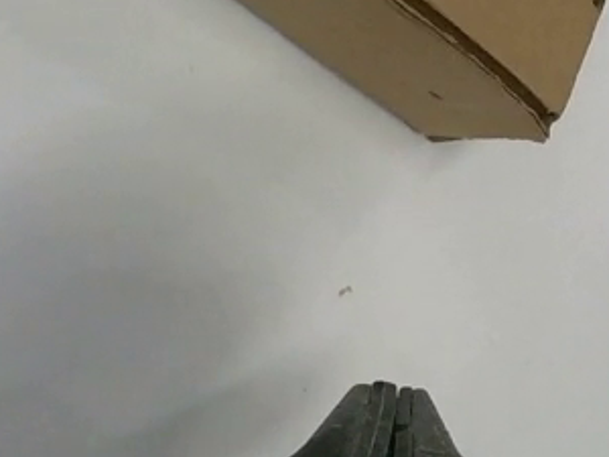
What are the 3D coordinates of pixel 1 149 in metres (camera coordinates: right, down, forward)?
(-0.061, -0.016, 0.175)

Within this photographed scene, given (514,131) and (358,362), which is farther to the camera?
(358,362)

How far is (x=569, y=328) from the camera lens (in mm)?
256

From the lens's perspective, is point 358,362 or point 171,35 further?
point 358,362

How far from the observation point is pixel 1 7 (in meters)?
0.176

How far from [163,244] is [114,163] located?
0.021m

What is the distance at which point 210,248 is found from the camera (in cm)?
19.6

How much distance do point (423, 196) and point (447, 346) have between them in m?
0.045

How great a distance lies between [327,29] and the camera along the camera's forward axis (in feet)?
0.629

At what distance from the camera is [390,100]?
0.697ft

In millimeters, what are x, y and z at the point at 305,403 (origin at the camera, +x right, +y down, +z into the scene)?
(0, 46, 207)

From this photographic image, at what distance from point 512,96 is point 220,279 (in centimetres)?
8.1

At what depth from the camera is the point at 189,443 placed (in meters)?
0.192

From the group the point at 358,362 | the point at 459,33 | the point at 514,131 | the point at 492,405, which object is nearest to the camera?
the point at 459,33

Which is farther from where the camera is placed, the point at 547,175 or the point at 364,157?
the point at 547,175

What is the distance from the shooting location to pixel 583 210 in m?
0.260

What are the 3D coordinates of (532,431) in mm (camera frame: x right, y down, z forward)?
(74, 66, 247)

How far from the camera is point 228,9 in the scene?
0.200 meters

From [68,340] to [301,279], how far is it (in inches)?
2.31

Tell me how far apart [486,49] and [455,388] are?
105mm

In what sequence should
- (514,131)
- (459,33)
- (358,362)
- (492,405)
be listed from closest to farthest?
(459,33) → (514,131) → (358,362) → (492,405)

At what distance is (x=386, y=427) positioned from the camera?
0.115m

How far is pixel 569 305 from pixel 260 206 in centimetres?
11.6
